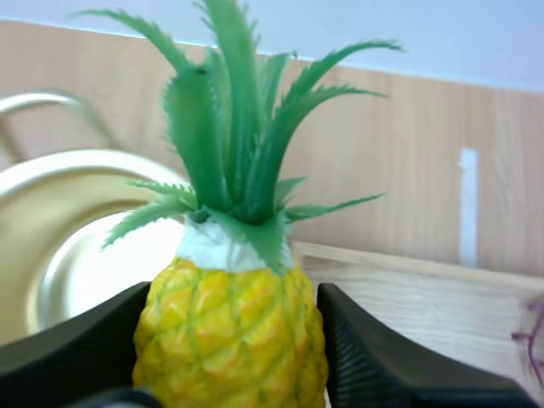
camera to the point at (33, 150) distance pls It's about 24.8 centimetres away.
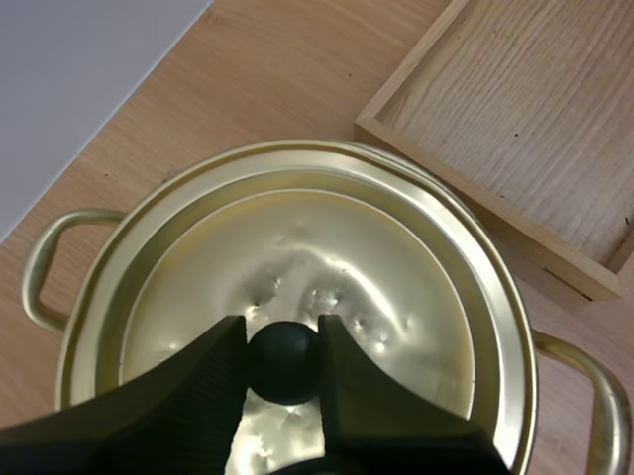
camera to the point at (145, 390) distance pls It's about 7.5 centimetres away.
